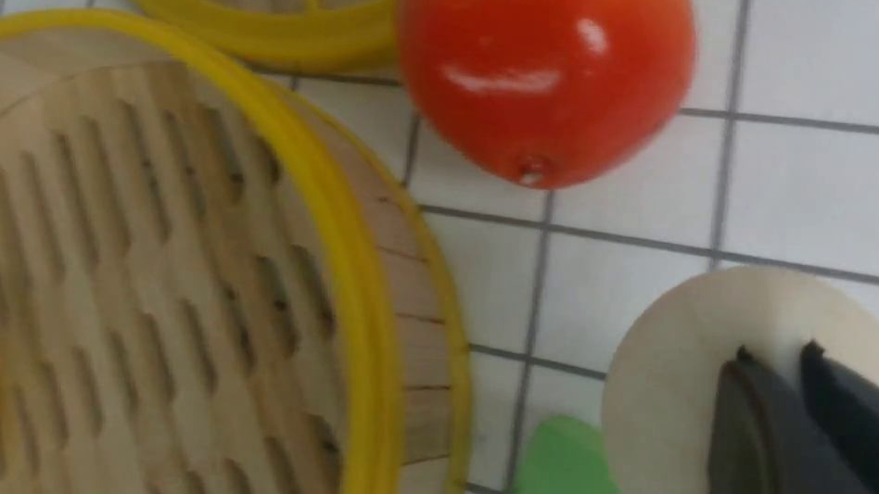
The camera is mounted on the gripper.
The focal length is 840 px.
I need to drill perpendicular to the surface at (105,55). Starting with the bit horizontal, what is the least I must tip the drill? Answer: Approx. 4°.
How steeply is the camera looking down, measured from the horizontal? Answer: Approx. 68°.
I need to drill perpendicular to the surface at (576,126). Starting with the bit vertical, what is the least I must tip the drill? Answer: Approx. 59°.
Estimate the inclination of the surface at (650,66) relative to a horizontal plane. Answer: Approx. 62°.
